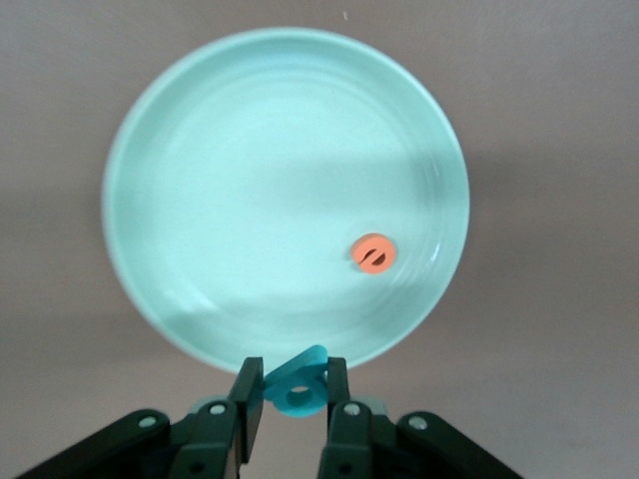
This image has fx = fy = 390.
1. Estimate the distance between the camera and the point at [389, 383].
28.7 centimetres
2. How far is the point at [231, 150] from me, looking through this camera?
21.6 centimetres
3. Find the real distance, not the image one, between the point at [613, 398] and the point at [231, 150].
35.4 centimetres
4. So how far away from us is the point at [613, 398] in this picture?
31.3 centimetres
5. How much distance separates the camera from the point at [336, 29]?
20.5 centimetres
